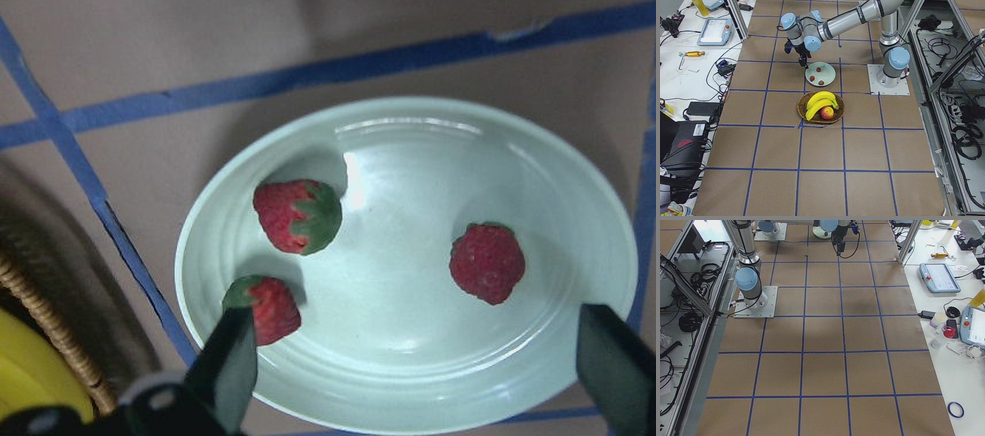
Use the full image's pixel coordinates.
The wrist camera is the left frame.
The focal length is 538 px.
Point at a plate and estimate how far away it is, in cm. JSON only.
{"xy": [401, 326], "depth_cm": 27.0}
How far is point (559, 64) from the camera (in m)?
0.195
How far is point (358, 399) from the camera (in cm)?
29.1
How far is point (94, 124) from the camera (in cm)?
21.3
